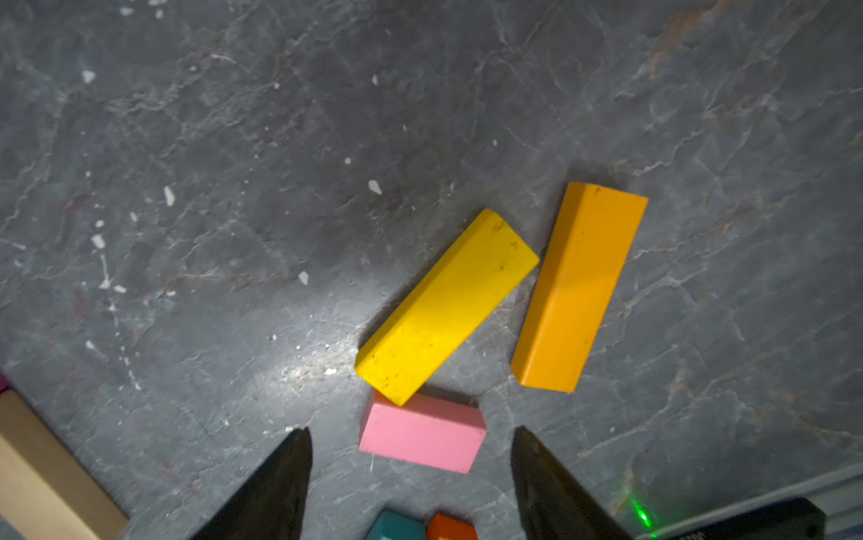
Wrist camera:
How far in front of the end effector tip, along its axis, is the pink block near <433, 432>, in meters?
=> About 0.041 meters
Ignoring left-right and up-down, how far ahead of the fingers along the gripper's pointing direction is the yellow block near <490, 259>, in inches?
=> About 2.2 inches
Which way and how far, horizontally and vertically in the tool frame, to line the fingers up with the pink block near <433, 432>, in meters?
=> Right by 0.007 meters / down by 0.049 meters
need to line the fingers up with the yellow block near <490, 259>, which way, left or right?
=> Right
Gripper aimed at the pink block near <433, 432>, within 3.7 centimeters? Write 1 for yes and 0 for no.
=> 0
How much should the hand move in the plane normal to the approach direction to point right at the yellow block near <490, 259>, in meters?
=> Right by 0.030 meters / up by 0.033 meters
